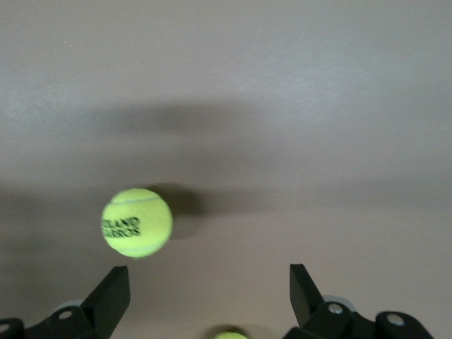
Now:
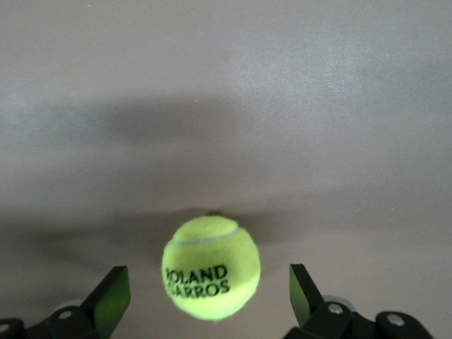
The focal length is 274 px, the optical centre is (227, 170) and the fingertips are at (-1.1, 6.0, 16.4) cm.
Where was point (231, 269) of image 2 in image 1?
[142, 221]
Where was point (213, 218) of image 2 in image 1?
[141, 190]
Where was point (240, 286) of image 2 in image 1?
[148, 233]
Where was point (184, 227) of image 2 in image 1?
[120, 194]
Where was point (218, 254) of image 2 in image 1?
[134, 211]
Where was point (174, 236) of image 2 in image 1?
[111, 199]
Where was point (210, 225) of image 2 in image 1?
[135, 193]
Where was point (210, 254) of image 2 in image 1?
[129, 210]
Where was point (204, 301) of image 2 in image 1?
[124, 240]
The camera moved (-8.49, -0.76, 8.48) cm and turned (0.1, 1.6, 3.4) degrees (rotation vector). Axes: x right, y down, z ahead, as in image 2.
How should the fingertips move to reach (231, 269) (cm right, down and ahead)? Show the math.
Same point in image 1: (142, 221)
Lens distortion: small
Corrected for the turn = (142, 221) rotated by (-0.1, -1.6, -3.4) degrees = (137, 227)
Parallax in x = 137 - 231 = -94 px
Pixels from centre = 137 - 227 = -90 px
Depth = (focal length · move right - pixels from centre · move ahead) / parallax = (274 · (-8.49) - (-90) · 8.48) / (-94) = (-2326.26 - (-763.2)) / (-94) = -1563.06 / (-94) = 16.6 cm
Right of the camera = (x - centre x) · depth / focal length = (231 - 227) · 16.6 / 274 = 0.2 cm
Down from the camera = (y - centre y) · depth / focal length = (269 - 170) · 16.6 / 274 = 6.0 cm
Offset = (right, down, depth) - fingertips = (0.2, 6.0, 16.6) - (-1.1, 6.0, 16.4) = (1.3, 0.0, 0.2) cm
Is that point where the fingertips would close? yes
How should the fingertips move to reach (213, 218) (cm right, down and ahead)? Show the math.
Same point in image 1: (141, 190)
Lens distortion: small
Corrected for the turn = (141, 190) rotated by (-0.1, -1.6, -3.4) degrees = (134, 196)
Parallax in x = 134 - 213 = -79 px
Pixels from centre = 134 - 227 = -93 px
Depth = (focal length · move right - pixels from centre · move ahead) / parallax = (274 · (-8.49) - (-93) · 8.48) / (-79) = (-2326.26 - (-788.64)) / (-79) = -1537.62 / (-79) = 19.5 cm
Right of the camera = (x - centre x) · depth / focal length = (213 - 227) · 19.5 / 274 = -1.0 cm
Down from the camera = (y - centre y) · depth / focal length = (218 - 170) · 19.5 / 274 = 3.4 cm
Offset = (right, down, depth) - fingertips = (-1.0, 3.4, 19.5) - (-1.1, 6.0, 16.4) = (0.1, -2.6, 3.1) cm
Is that point where the fingertips would close? no
